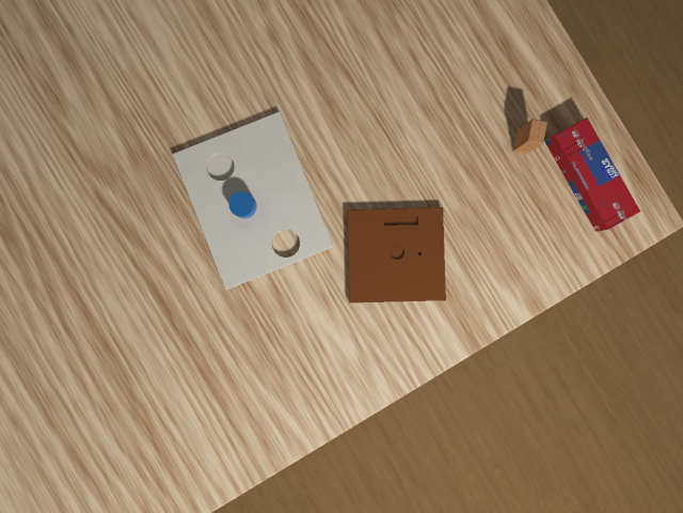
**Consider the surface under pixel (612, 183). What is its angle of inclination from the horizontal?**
roughly 0°

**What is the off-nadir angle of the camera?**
roughly 2°

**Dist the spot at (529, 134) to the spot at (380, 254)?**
roughly 22 centimetres

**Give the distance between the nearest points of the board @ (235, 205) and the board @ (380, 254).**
roughly 2 centimetres

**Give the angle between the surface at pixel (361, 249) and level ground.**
roughly 0°

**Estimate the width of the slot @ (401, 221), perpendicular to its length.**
roughly 1 centimetre

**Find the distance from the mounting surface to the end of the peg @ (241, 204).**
roughly 2 centimetres

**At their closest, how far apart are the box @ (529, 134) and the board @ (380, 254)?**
roughly 11 centimetres

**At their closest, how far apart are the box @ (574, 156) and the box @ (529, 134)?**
roughly 2 centimetres

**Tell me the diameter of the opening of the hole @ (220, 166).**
roughly 3 centimetres

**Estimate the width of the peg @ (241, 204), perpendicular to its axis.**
roughly 3 centimetres

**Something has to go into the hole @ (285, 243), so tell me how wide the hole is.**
roughly 3 centimetres

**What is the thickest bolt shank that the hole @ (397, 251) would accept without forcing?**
roughly 2 centimetres

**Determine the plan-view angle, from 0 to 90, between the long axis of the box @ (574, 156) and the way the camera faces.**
roughly 34°

